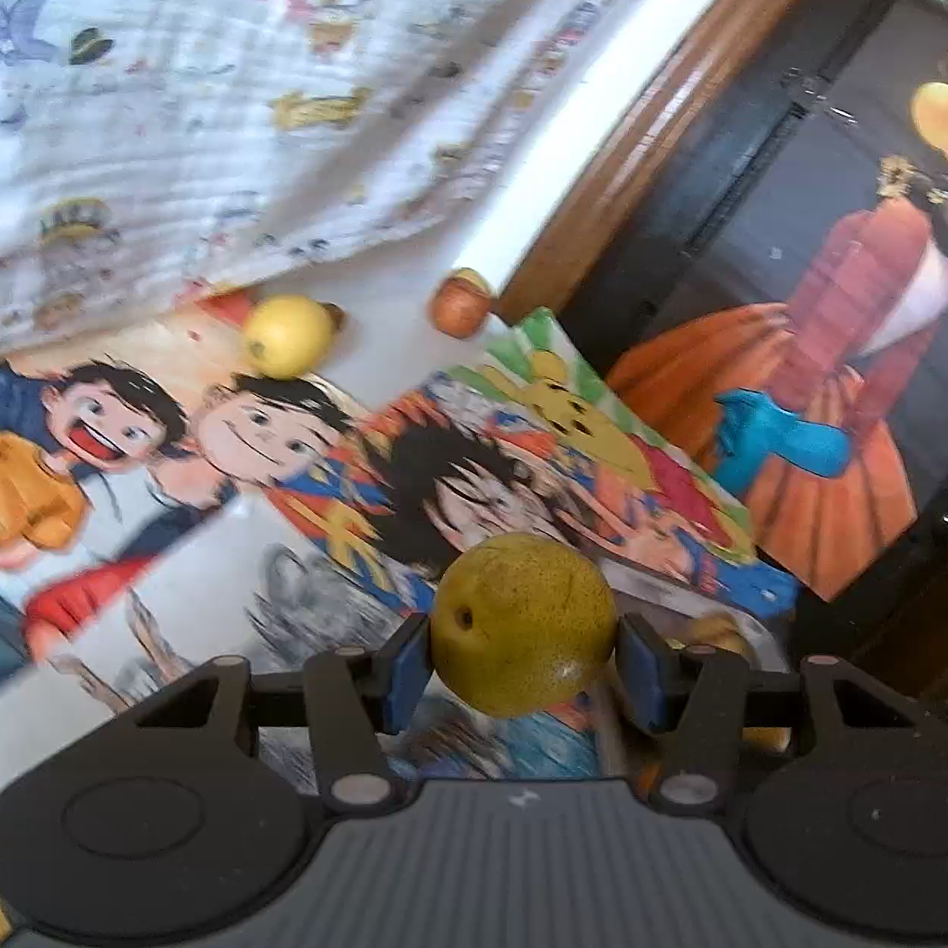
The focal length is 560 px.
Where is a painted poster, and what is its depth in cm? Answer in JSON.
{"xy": [898, 330], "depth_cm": 72.5}
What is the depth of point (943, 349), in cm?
71.1
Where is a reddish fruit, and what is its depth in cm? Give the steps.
Position in the image: (458, 313)
Opposite edges: (437, 289), (486, 317)
Size in pixels = sqrt((486 - 437)^2 + (317 - 289)^2) = 56 px
Real size: about 5.8 cm
Depth = focal length * real size / size in pixels = 560 * 5.8 / 56 = 58.0 cm
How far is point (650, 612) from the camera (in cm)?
37.0
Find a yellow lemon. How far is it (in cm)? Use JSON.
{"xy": [289, 335], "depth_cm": 29.3}
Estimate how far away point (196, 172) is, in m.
0.189
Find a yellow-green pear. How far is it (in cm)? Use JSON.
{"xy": [523, 622], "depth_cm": 12.3}
